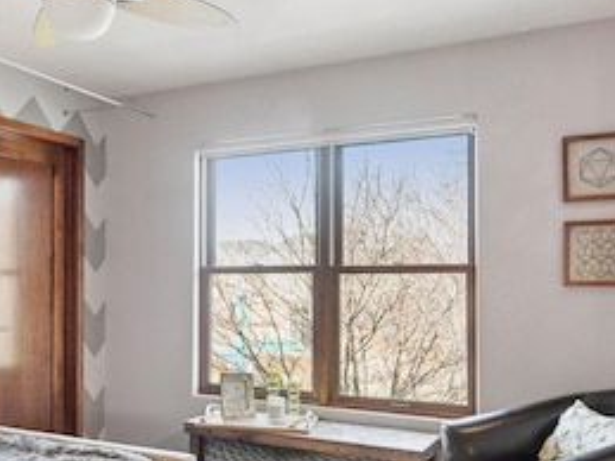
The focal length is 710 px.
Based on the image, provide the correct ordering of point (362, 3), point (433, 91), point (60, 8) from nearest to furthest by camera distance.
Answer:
point (60, 8) → point (362, 3) → point (433, 91)

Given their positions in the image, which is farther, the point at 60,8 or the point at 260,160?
the point at 260,160

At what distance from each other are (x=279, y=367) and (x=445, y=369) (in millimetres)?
1020

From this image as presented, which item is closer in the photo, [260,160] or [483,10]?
[483,10]

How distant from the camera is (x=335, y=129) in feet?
14.0

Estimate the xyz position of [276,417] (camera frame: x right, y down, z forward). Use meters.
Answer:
(-0.19, 1.05, 3.93)

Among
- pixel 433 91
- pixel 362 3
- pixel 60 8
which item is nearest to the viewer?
pixel 60 8

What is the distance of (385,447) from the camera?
3.53m

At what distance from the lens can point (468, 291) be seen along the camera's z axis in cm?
402

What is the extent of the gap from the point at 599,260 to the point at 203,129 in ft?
7.91

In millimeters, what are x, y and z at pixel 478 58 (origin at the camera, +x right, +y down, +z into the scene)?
(865, -888, 3996)

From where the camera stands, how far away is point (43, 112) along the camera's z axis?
14.2 feet

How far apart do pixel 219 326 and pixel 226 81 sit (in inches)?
61.6

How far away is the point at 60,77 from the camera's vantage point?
430 centimetres

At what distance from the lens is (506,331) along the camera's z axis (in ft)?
12.6

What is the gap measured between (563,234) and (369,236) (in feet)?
3.42

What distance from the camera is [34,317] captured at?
428cm

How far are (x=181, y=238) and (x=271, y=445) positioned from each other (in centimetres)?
150

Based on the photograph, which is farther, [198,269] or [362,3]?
[198,269]

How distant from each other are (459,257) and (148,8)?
7.71 ft

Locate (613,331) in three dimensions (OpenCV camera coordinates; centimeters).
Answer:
(144, 50, 364)

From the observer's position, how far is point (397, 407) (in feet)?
13.3

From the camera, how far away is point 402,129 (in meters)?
4.12
